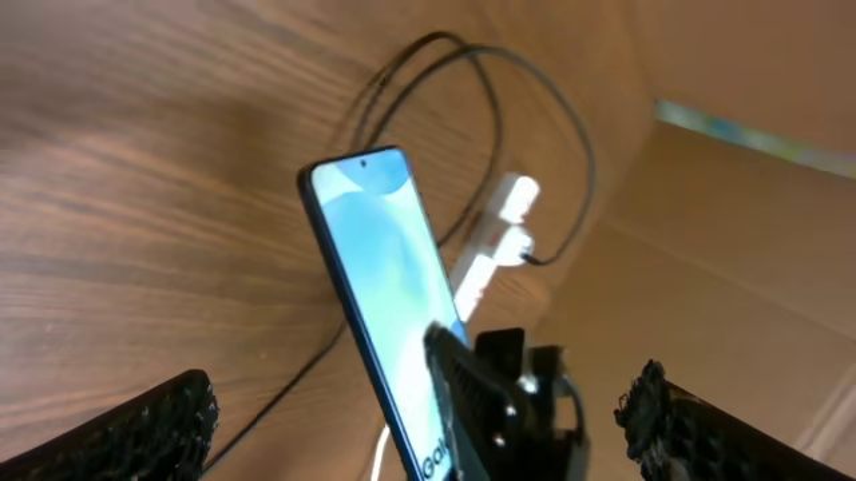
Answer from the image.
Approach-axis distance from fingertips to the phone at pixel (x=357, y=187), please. 113 millimeters or so.
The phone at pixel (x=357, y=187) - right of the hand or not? No.
